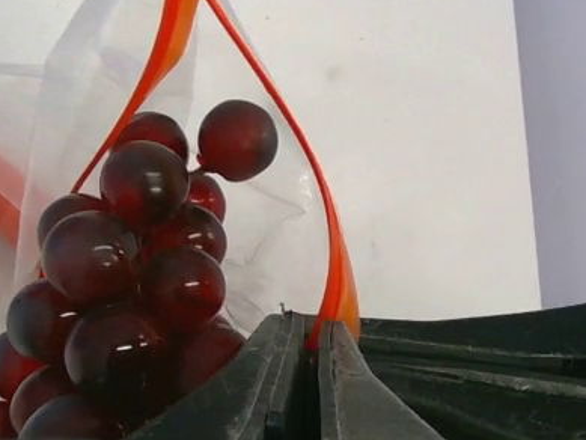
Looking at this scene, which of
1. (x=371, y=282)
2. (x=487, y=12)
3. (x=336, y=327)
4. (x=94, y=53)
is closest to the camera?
(x=336, y=327)

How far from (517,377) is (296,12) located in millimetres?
392

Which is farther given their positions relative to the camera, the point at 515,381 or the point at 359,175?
the point at 359,175

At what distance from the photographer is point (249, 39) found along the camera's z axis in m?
0.454

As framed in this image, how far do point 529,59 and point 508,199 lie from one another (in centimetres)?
18.4

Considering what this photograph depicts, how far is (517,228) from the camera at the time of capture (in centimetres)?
71.1

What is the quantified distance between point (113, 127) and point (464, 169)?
1.641 ft

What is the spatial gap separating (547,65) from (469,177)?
0.686 feet

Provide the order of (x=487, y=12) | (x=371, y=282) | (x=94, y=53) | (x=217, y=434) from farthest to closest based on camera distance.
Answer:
1. (x=487, y=12)
2. (x=371, y=282)
3. (x=94, y=53)
4. (x=217, y=434)

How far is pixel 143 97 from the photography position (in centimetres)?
19.0

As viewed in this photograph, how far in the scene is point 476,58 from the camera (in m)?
0.680

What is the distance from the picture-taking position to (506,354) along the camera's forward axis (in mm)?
160

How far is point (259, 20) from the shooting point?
1.530ft

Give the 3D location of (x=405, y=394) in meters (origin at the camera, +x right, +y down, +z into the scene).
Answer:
(0.027, 0.042, 0.153)

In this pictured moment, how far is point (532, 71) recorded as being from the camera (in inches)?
30.01

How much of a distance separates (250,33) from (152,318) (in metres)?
0.347

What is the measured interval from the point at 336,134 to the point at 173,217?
361 millimetres

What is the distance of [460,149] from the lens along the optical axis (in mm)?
638

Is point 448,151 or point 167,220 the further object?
point 448,151

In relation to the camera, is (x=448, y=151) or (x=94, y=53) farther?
(x=448, y=151)

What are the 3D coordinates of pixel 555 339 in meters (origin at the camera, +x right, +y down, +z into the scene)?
(0.067, 0.031, 0.161)

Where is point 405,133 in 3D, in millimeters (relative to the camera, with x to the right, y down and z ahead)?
(100, -76, 577)

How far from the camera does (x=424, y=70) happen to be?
0.609 meters
